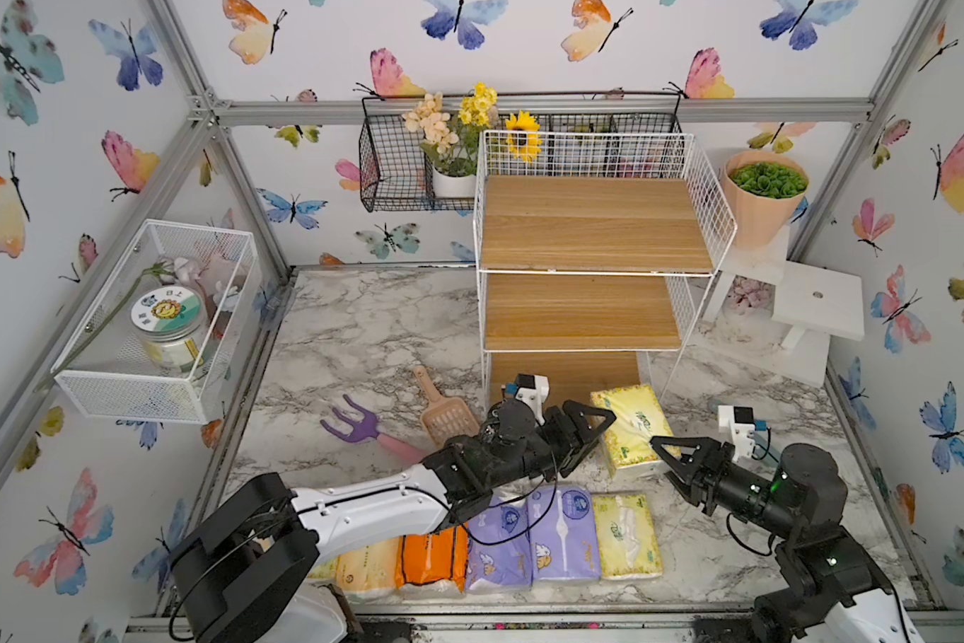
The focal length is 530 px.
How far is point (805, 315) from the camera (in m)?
0.941
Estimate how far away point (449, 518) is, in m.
0.599
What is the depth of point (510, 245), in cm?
68.7
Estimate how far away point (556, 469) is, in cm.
71.2
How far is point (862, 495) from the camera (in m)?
0.900
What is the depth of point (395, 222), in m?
1.192
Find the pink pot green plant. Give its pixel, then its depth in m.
(762, 194), 0.851 m
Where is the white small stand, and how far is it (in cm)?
(814, 305), 95.4 cm
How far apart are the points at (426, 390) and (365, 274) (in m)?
0.371
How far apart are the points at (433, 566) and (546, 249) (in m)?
0.476
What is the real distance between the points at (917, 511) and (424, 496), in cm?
85.0
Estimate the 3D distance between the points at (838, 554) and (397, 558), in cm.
56.8
